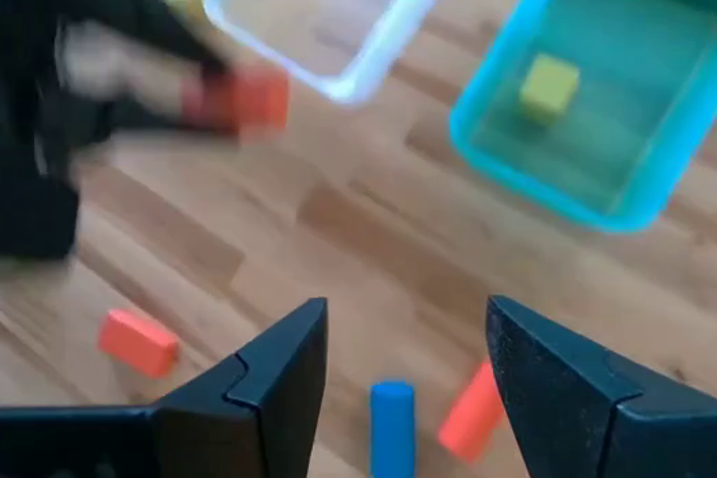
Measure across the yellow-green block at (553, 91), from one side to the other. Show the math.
Physical size ≈ 3.3 cm
Opposite edges: (525, 79), (571, 100)
Size in the image = √((571 − 525)² + (100 − 79)²) = 51 px
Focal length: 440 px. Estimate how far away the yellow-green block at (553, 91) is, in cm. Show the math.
Distance = focal length × physical size / size in the image = 440 × 3.3 / 51 = 28.5 cm
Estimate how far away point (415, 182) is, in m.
0.34
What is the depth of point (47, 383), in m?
0.38
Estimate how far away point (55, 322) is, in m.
0.39
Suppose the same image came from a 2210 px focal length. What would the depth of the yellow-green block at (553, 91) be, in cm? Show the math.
Distance = focal length × physical size / size in the image = 2210 × 3.3 / 51 = 143.0 cm
